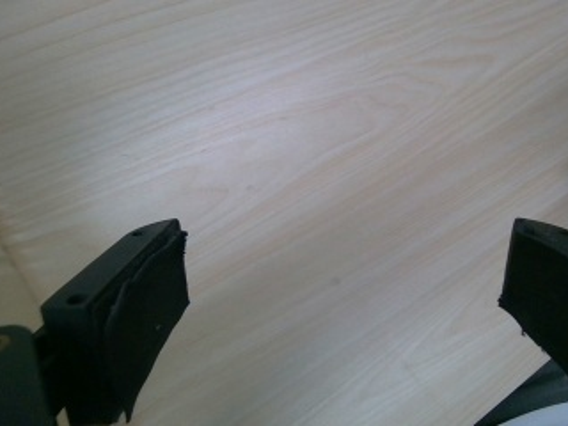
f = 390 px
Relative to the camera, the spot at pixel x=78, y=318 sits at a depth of 6.2 centimeters.
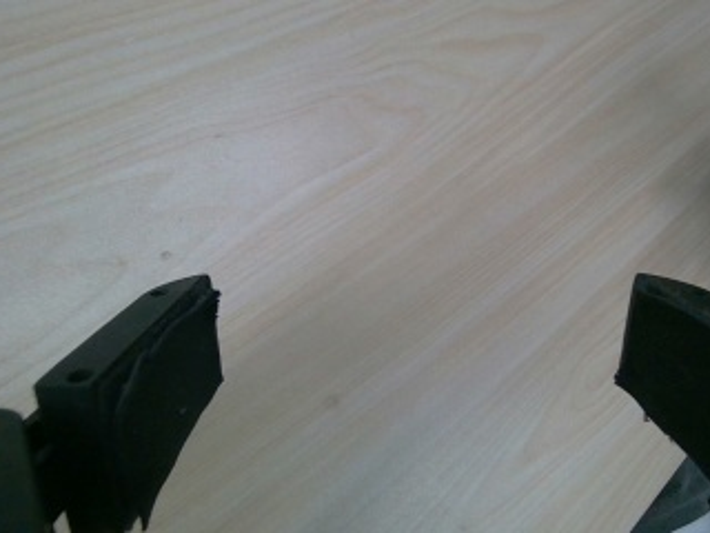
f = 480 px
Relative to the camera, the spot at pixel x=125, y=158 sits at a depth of 17.6 centimeters.
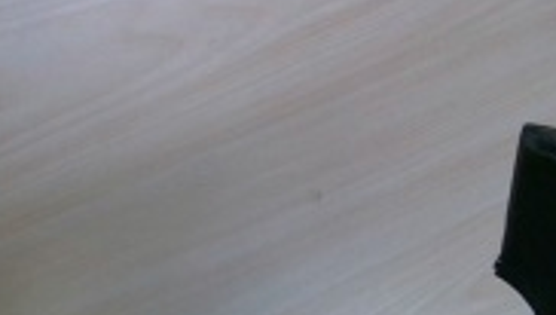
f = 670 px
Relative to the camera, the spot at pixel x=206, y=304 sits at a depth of 29.3 centimeters.
